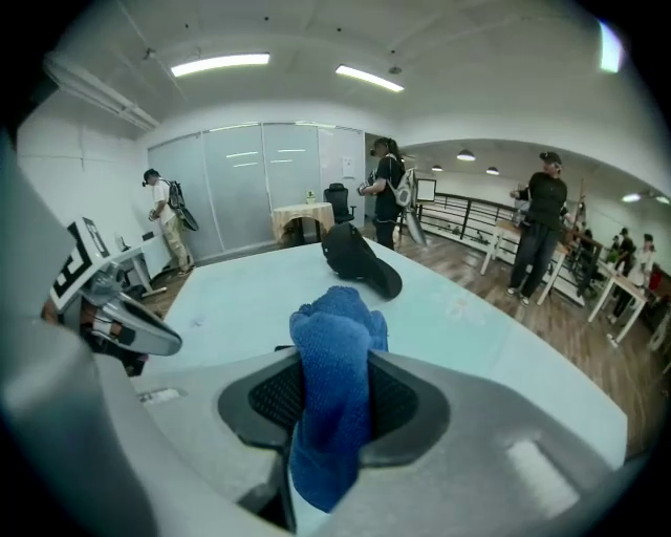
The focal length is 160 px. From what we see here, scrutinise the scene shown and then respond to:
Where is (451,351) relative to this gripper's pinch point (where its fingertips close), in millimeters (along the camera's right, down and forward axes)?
(211, 93, 121)

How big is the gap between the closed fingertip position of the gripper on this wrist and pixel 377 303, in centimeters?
26.5

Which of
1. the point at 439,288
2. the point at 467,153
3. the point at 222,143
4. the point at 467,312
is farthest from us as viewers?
the point at 467,153

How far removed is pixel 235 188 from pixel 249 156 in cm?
60.3

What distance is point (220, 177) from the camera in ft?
6.983

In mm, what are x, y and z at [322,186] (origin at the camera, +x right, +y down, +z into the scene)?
(-297, -1710, 2987)

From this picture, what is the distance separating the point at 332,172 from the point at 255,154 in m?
1.533

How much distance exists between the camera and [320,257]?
0.576 meters

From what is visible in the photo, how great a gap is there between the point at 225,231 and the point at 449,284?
3.301m

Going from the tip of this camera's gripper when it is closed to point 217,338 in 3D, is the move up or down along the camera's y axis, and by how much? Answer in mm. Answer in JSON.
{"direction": "down", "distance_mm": 82}

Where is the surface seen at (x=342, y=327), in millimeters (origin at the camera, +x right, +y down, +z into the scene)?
(3, 31, 82)

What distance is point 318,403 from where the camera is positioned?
80mm

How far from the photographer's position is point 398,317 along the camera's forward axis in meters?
0.311

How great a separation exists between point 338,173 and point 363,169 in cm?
67.7

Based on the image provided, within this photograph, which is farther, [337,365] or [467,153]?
[467,153]

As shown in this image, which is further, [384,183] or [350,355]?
[384,183]

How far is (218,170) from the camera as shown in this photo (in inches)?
81.05

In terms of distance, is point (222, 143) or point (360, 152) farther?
point (360, 152)

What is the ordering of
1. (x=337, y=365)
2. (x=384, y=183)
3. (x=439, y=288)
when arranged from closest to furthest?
(x=337, y=365), (x=439, y=288), (x=384, y=183)

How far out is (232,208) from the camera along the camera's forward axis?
243.6 cm

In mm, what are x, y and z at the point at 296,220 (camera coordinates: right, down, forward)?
(-719, -869, 2667)

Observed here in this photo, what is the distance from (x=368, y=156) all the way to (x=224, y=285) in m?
4.198

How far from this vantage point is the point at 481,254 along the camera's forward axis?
2.338 metres

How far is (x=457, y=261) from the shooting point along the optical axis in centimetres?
210.9

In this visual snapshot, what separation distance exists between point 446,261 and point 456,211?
2414mm

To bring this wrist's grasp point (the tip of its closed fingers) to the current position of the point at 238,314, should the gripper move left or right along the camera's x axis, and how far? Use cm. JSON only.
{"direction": "left", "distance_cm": 21.5}

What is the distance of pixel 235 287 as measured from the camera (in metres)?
0.408
